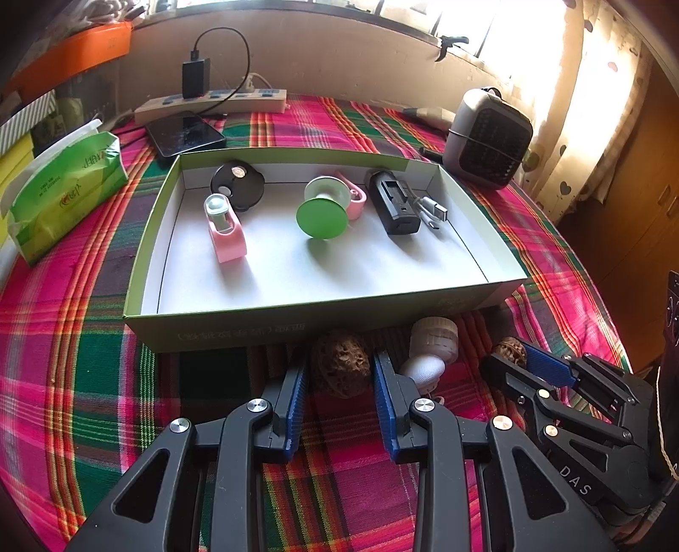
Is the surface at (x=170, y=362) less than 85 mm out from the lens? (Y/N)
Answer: N
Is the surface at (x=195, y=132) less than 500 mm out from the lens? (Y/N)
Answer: Y
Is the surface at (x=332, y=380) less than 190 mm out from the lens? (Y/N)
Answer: Y
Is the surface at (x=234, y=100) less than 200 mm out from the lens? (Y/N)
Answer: N
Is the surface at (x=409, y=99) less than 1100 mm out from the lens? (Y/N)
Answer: Y
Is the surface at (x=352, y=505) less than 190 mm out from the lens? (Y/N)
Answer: Y
